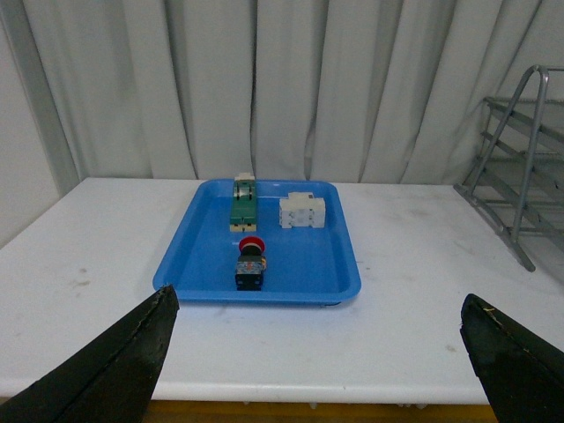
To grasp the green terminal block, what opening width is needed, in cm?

4.4 cm

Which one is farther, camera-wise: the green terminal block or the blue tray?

the green terminal block

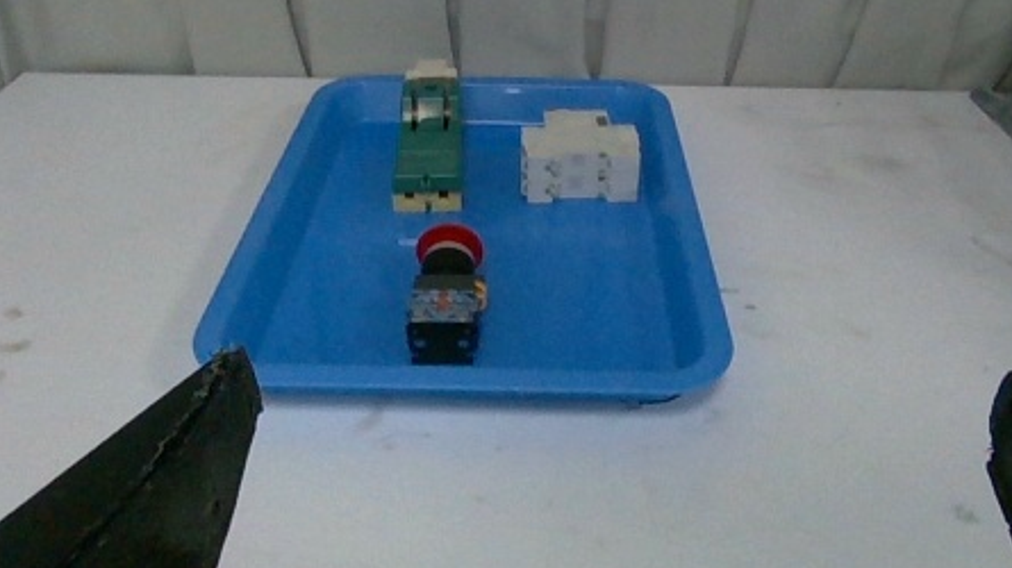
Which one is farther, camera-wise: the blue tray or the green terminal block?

the green terminal block

